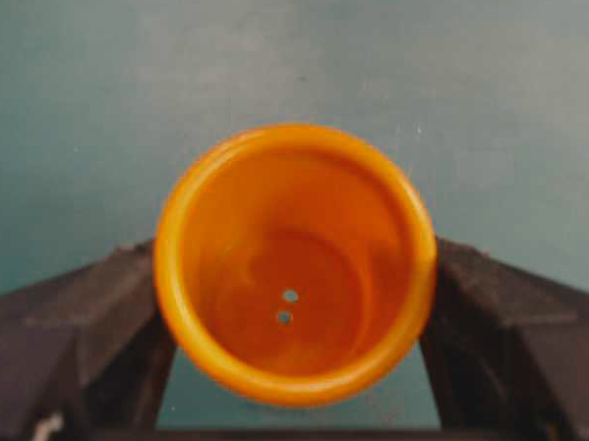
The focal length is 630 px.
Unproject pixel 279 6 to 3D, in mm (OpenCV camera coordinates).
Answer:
(-8, -112, 325)

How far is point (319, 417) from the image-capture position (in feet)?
0.840

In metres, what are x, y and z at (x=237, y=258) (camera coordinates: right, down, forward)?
(-0.014, 0.009, 0.154)

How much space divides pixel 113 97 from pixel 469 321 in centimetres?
24.4

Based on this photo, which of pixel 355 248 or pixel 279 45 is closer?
pixel 355 248

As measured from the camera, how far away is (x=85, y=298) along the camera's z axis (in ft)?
0.306

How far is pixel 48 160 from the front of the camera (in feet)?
0.949

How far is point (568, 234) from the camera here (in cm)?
28.7

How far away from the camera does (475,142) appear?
302 mm

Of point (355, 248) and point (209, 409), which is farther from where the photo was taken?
point (209, 409)

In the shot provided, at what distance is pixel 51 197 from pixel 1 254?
33 mm

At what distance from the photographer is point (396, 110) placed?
12.08 inches

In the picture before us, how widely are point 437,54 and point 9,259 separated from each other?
227 mm

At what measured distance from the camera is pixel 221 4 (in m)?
0.324

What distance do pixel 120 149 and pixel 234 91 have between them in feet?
0.203

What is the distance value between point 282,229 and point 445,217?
0.502 feet

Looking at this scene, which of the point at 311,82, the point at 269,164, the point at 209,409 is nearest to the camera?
the point at 269,164

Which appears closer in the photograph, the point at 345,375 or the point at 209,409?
the point at 345,375

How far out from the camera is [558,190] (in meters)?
0.295

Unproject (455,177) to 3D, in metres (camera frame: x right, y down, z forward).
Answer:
(0.076, -0.020, 0.296)

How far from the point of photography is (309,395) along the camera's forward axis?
10.5cm

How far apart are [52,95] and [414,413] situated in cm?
22.2

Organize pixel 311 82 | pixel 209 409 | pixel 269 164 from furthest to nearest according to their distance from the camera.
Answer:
1. pixel 311 82
2. pixel 209 409
3. pixel 269 164
